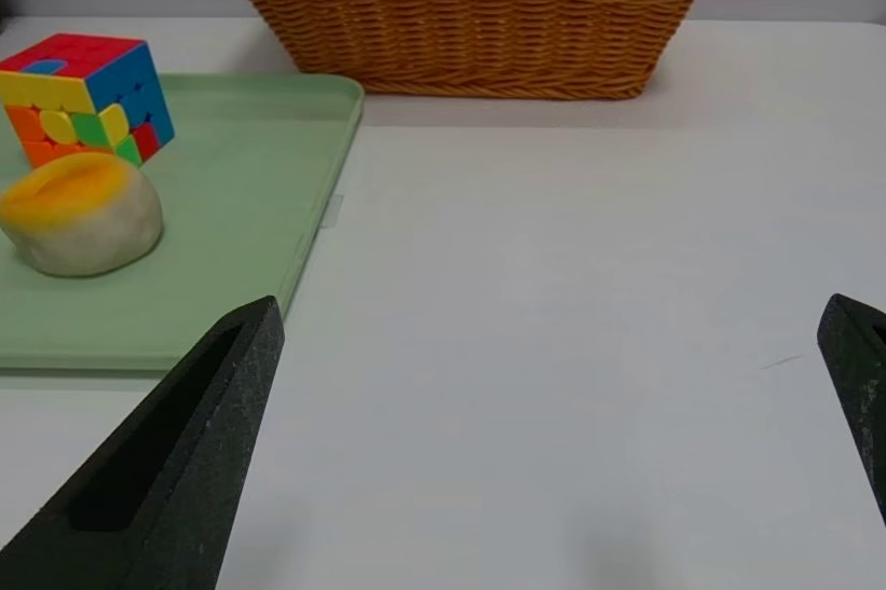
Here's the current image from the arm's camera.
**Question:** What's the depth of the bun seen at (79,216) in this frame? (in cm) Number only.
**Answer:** 28

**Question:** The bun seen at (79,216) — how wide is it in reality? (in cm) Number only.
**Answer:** 6

